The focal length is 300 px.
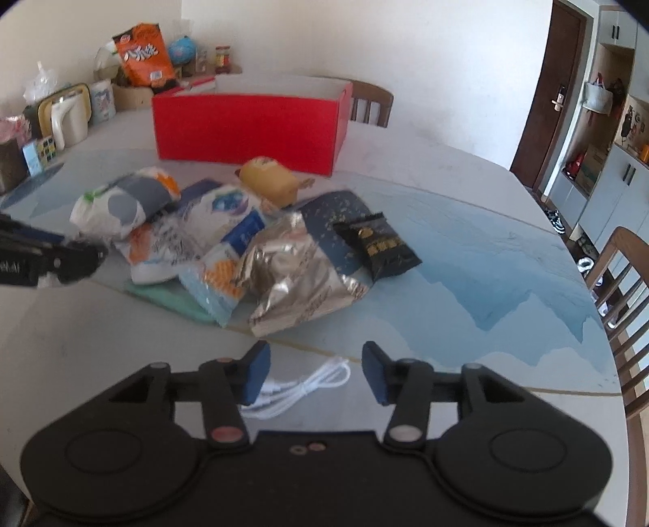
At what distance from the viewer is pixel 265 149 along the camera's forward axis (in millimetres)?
379

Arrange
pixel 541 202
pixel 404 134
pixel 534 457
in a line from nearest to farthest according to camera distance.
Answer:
pixel 534 457, pixel 404 134, pixel 541 202

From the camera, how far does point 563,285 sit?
28.7 centimetres

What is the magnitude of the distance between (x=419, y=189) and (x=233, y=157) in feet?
0.887

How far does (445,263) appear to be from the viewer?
287mm

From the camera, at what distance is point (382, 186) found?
15.49 inches

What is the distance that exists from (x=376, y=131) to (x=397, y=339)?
51.6 cm

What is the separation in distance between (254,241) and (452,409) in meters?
0.180

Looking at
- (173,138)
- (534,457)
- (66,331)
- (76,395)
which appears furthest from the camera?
(173,138)

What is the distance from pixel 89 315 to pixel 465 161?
652 mm

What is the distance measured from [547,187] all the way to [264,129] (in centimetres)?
310.7

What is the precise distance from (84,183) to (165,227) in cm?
27.1

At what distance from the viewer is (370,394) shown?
0.598 feet

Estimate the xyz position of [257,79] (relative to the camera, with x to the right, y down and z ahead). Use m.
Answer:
(-0.116, -0.380, 0.480)

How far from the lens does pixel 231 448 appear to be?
0.052m

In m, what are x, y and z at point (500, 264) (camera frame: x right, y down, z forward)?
(0.207, -0.015, 0.298)

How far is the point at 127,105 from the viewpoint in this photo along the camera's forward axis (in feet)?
2.264

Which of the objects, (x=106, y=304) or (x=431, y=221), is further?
(x=431, y=221)

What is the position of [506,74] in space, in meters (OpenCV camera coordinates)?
(0.772, -0.832, 0.843)

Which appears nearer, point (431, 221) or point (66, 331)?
point (66, 331)

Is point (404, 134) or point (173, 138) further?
point (404, 134)

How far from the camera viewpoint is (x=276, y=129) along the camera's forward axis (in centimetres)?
35.5

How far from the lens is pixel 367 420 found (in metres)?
0.169
